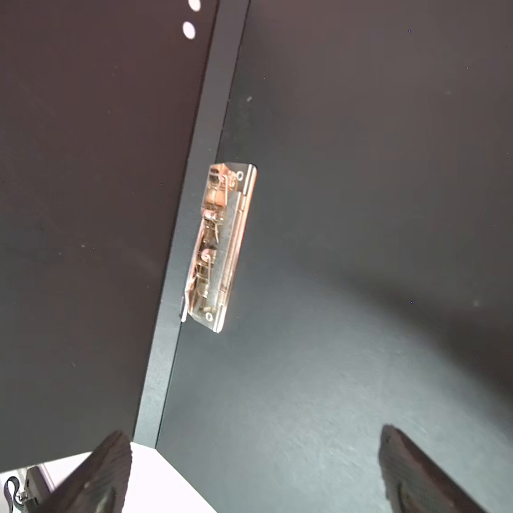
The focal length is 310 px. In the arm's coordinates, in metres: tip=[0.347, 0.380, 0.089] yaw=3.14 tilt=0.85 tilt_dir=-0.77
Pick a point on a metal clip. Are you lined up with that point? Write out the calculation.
Metal clip: at (223, 205)
Going straight down, the gripper lands at: (339, 393)
Offset right in the image ≈ -0.068 m
Offset up in the image ≈ 0.097 m
Image right, in the arm's axes = (cos(yaw), sin(yaw)) = (cos(3.14), sin(3.14)) = (-1.000, 0.002)
Image up, in the arm's axes = (-sin(yaw), cos(yaw)) = (-0.002, -1.000)
Move = offset right × image right + offset up × image up = -0.068 × (-1.000, 0.002) + 0.097 × (-0.002, -1.000) = (0.068, -0.097) m
New position = tip + move = (0.347, 0.380) + (0.068, -0.097) = (0.415, 0.283) m
Distance to move = √(0.068² + (-0.097)²) = 0.118 m
Lined up (within 0.02 m)? 0.118 ≥ 0.02, so no
